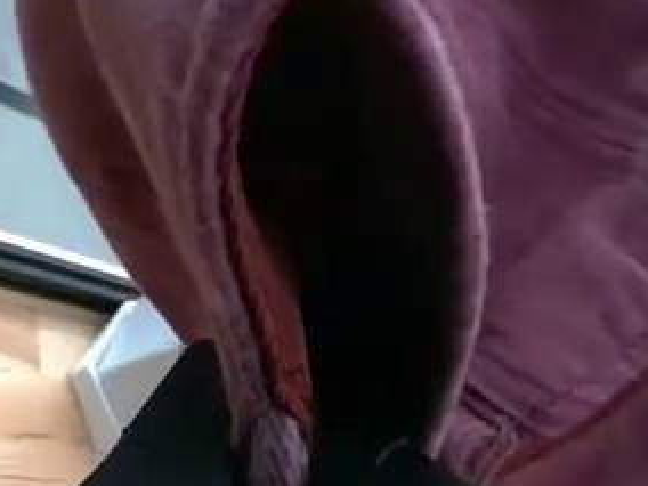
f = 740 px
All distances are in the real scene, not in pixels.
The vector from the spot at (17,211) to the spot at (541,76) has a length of 170.0 cm.
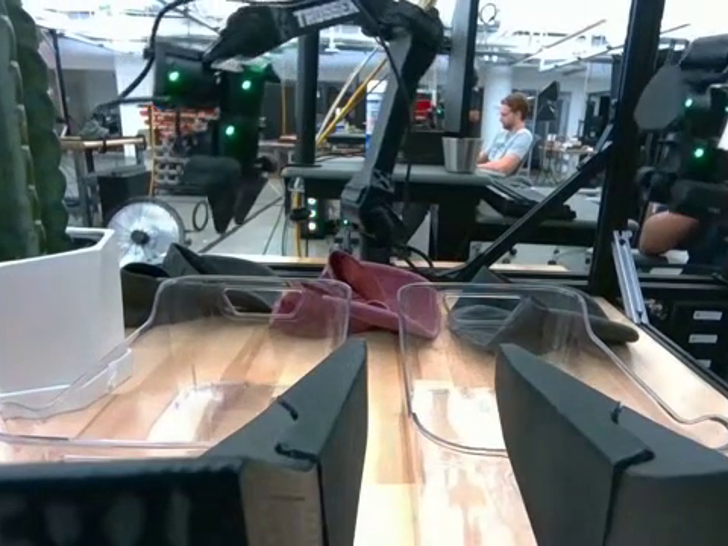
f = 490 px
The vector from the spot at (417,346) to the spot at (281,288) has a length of 17.5 cm.
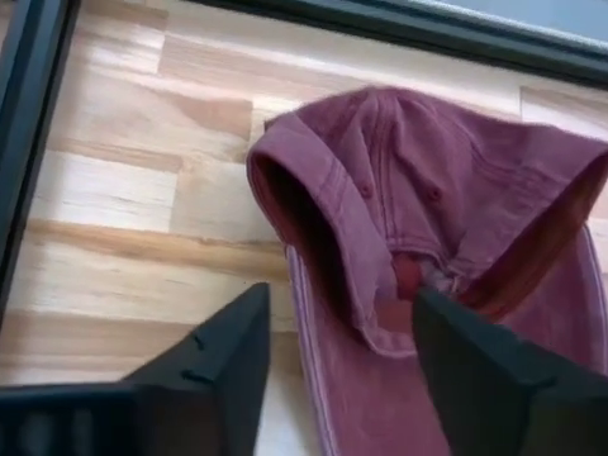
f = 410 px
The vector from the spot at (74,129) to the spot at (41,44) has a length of 4.2 cm.
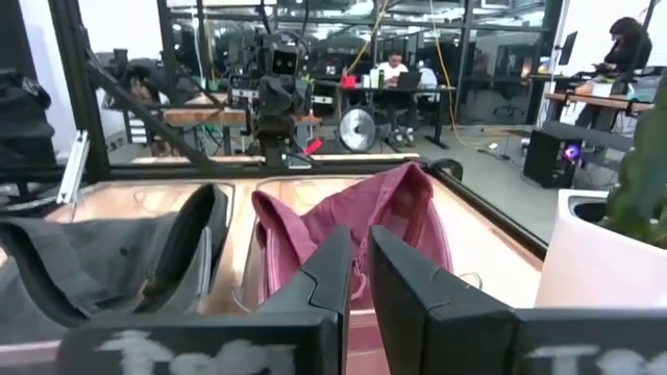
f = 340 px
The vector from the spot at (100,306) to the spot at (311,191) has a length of 43.8 cm.
